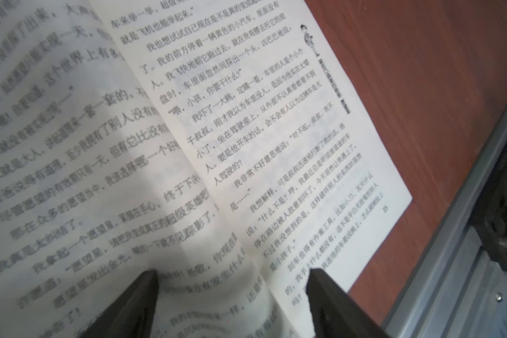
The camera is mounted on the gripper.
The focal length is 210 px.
Query: How far would my fingertips travel in a straight line to get to the page at (x=80, y=203) (m)?
Result: Close to 0.076 m.
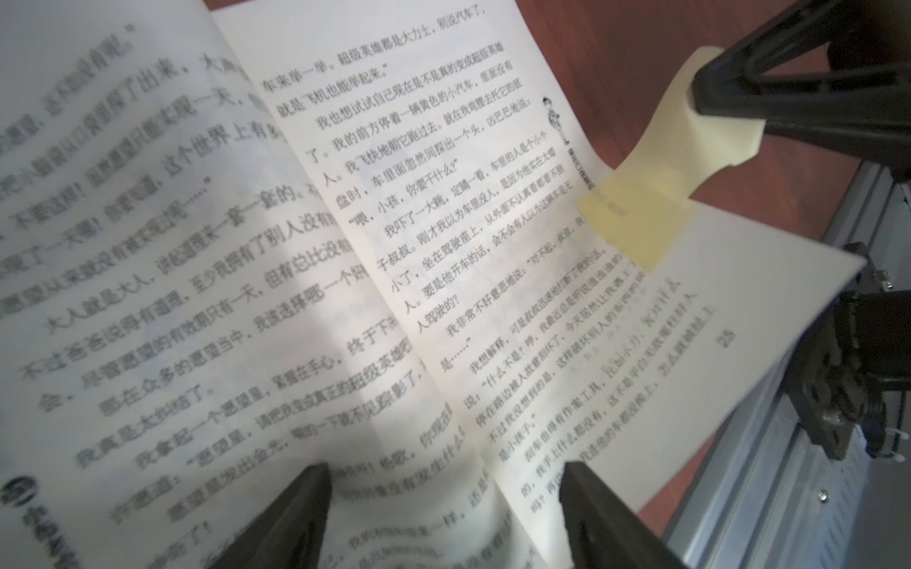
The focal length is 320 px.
Query: How far would my fingertips travel in a straight line to get to the page at (x=210, y=358) (m)?
Result: Close to 0.076 m.
